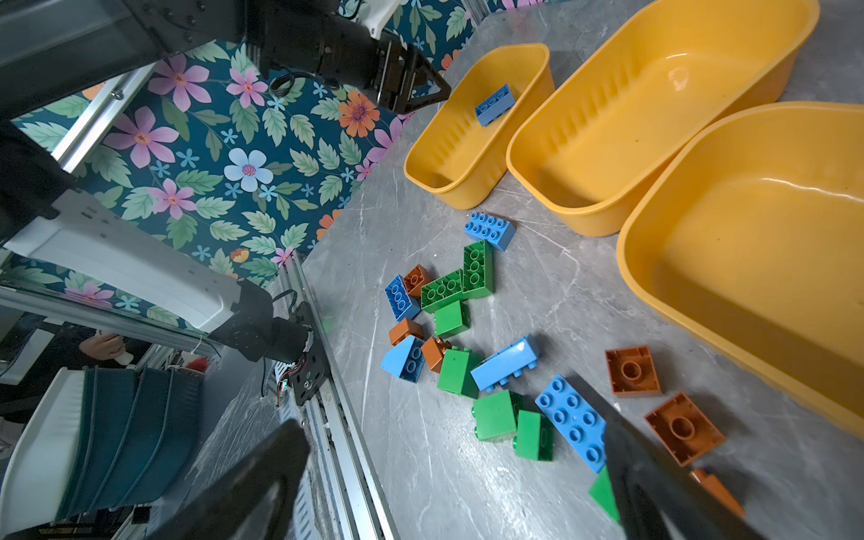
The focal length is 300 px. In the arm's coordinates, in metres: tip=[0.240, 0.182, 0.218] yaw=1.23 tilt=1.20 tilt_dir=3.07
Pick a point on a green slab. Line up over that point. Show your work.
Green slab: pixel (496, 409)
Going straight down, the gripper lands at: (598, 473)
Error right in the image ≈ -0.066 m
Error up in the image ≈ 0.046 m
Image right, in the arm's axes = (cos(yaw), sin(yaw)) = (cos(1.23), sin(1.23)) = (0.334, 0.942)
Image up, in the arm's axes = (-sin(yaw), cos(yaw)) = (-0.942, 0.334)
Move = error right × image right + error up × image up = -0.066 × (0.334, 0.942) + 0.046 × (-0.942, 0.334) = (-0.065, -0.047) m
New position = tip + move = (0.240, 0.182) + (-0.065, -0.047) = (0.175, 0.135) m
Distance to move = √((-0.065)² + (-0.047)²) = 0.080 m
Lined up before the move (within 0.02 m)? 0.080 ≥ 0.02, so no
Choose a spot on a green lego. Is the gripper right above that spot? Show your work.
Green lego: pixel (532, 443)
Going straight down, the gripper lands at: (598, 473)
Error right in the image ≈ -0.038 m
Error up in the image ≈ 0.020 m
Image right, in the arm's axes = (cos(yaw), sin(yaw)) = (cos(1.23), sin(1.23)) = (0.334, 0.942)
Image up, in the arm's axes = (-sin(yaw), cos(yaw)) = (-0.942, 0.334)
Move = error right × image right + error up × image up = -0.038 × (0.334, 0.942) + 0.020 × (-0.942, 0.334) = (-0.032, -0.029) m
New position = tip + move = (0.240, 0.182) + (-0.032, -0.029) = (0.208, 0.153) m
Distance to move = √((-0.032)² + (-0.029)²) = 0.043 m
Lined up (within 0.02 m)? 0.043 ≥ 0.02, so no
